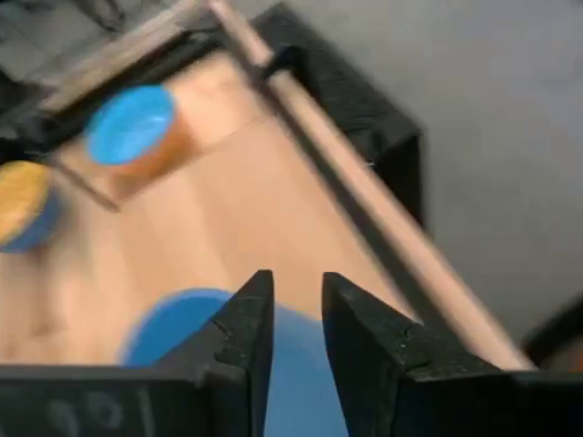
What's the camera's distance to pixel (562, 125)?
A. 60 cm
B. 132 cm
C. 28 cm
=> B
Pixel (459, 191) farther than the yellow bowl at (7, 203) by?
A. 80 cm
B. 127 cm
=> A
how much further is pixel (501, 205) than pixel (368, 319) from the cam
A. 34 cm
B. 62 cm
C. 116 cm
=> C
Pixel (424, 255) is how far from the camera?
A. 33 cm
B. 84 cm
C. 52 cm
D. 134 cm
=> A
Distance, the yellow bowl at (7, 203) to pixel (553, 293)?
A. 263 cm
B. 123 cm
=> B
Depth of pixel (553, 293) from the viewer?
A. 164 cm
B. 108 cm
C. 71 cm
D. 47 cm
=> B
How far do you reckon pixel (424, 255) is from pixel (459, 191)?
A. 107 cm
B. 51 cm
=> A
